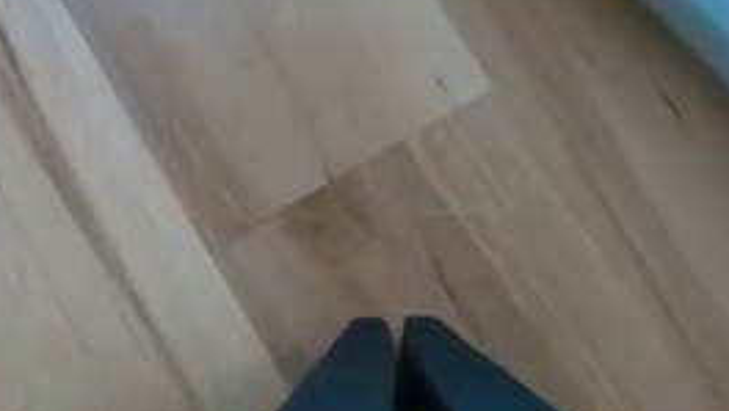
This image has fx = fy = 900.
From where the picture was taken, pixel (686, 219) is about 117 mm away.
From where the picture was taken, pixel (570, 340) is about 112 mm away.
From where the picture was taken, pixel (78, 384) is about 104 mm away.
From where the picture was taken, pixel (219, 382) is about 106 mm away.
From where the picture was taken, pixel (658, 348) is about 113 mm away.
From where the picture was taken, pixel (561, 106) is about 118 mm away.
